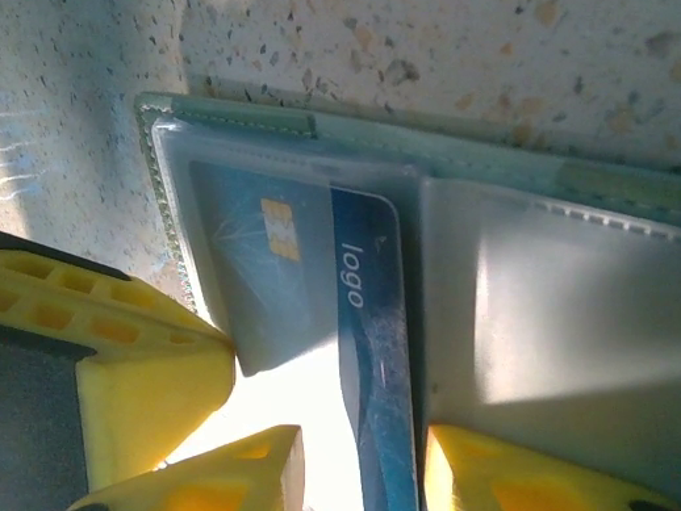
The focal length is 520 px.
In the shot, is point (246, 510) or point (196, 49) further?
point (196, 49)

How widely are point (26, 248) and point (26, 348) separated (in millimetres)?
46

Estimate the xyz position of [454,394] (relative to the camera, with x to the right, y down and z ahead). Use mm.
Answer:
(18, 22, 82)

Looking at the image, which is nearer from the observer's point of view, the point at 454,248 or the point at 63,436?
the point at 454,248

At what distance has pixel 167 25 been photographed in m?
0.115

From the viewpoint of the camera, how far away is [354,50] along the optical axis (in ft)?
0.259

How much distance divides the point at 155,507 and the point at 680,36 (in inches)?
3.12

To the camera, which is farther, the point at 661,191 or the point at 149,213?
the point at 149,213

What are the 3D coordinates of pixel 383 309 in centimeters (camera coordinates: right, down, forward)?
(0.7, 0.9, 8.2)

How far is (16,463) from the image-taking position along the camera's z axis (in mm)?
96

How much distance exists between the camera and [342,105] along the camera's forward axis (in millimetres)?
85

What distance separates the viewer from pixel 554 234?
0.198ft

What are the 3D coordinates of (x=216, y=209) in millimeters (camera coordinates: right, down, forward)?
(-25, -9, 106)

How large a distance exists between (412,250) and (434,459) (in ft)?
0.112

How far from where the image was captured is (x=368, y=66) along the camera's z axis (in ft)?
0.257

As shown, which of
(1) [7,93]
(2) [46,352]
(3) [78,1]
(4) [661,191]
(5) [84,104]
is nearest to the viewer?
(4) [661,191]

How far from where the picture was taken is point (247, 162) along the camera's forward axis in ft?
0.306

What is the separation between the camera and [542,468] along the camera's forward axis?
7.1 cm

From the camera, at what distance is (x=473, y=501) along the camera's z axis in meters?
0.063

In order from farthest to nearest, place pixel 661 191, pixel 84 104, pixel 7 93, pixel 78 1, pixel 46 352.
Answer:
1. pixel 7 93
2. pixel 84 104
3. pixel 78 1
4. pixel 46 352
5. pixel 661 191

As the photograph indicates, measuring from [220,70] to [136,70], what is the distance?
0.130 ft

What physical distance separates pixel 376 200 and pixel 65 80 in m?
0.147
